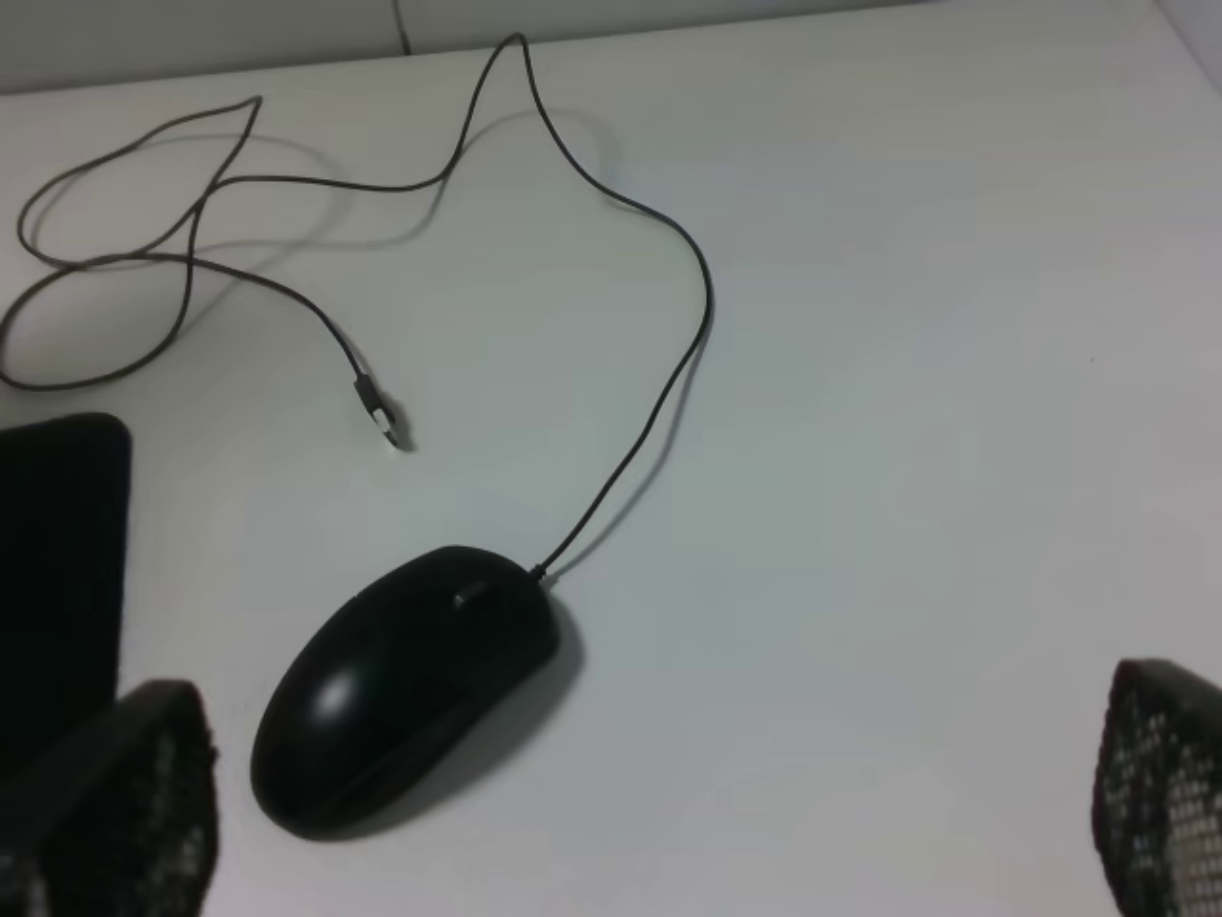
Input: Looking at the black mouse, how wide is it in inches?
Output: about 2.3 in
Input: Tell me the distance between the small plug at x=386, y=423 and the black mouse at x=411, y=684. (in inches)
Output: about 5.4 in
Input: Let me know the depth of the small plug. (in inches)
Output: about 18.6 in
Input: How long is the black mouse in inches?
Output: about 4.4 in
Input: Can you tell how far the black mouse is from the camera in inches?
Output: about 14.5 in
